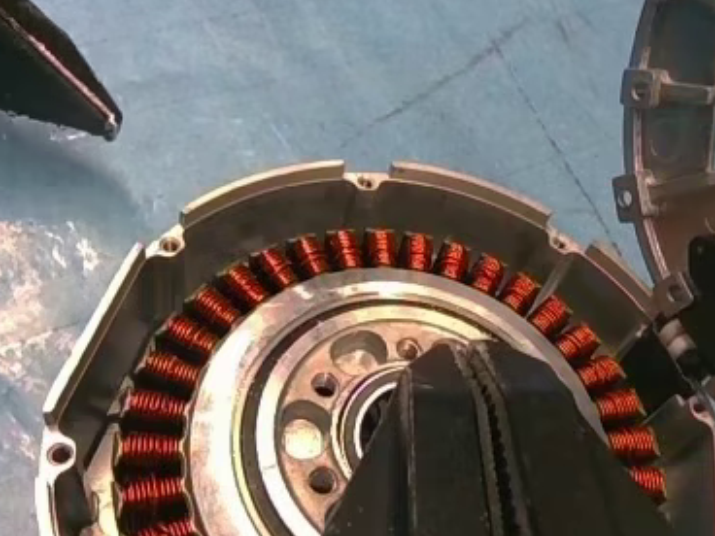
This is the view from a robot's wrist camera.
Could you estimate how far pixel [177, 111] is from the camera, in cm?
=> 18.0 cm.
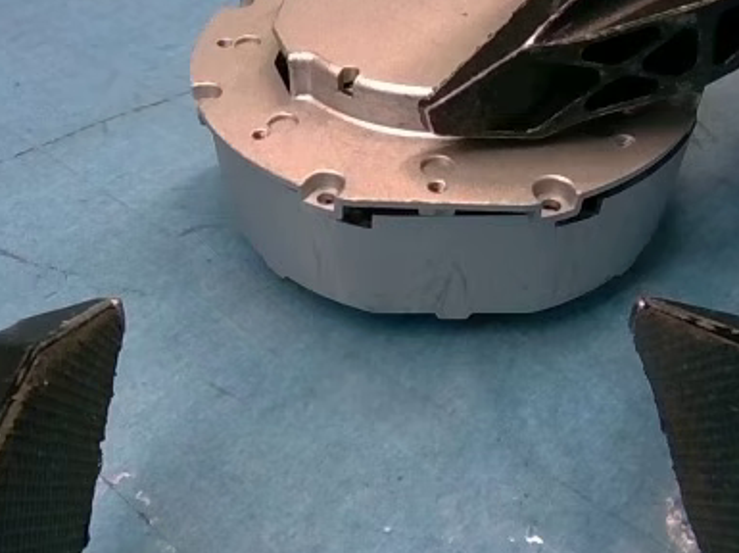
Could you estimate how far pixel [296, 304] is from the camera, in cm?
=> 14.1 cm.
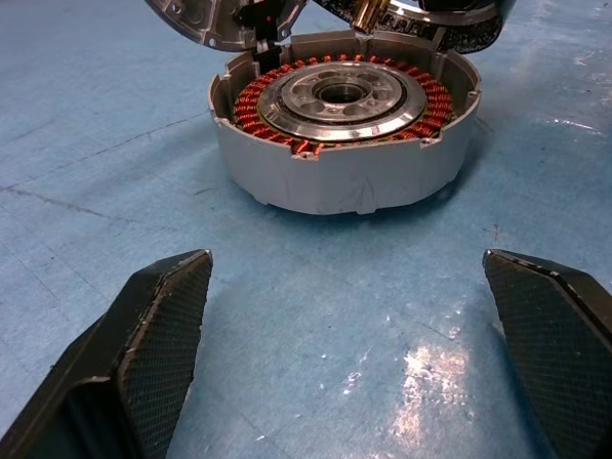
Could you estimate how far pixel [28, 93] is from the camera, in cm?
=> 21.6 cm.
